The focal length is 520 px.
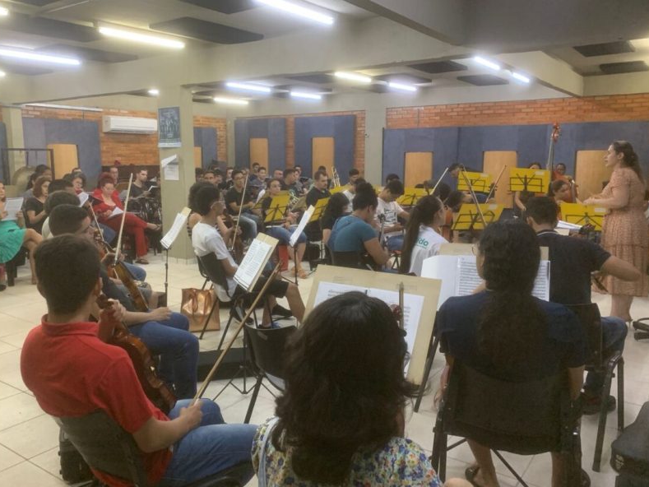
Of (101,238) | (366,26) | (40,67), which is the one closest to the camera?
(101,238)

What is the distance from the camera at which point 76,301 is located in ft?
5.04

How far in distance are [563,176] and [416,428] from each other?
6691mm

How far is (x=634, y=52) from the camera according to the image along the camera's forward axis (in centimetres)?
762

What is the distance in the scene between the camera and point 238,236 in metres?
5.55

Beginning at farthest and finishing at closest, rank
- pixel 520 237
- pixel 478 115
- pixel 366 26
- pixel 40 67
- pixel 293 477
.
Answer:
pixel 478 115, pixel 40 67, pixel 366 26, pixel 520 237, pixel 293 477

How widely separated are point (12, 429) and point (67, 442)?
79cm

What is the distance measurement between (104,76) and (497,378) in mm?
8241

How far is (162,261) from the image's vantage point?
741 centimetres

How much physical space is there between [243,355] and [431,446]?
124 cm

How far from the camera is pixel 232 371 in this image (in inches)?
138

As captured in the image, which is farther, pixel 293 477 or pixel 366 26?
pixel 366 26

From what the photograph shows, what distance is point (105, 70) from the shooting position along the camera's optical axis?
321 inches

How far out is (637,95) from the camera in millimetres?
9407

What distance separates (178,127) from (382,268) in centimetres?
415

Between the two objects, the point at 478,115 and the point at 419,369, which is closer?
the point at 419,369

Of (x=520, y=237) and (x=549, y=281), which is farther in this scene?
(x=549, y=281)

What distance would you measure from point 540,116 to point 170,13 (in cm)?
763

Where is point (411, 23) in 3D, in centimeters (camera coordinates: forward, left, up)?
(405, -68, 172)

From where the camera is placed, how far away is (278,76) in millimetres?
6464

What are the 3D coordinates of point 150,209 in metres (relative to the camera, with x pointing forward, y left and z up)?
(8.77, 2.97, 0.58)

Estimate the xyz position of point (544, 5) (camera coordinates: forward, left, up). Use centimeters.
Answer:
(447, -187, 203)

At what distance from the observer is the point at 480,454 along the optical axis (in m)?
2.16
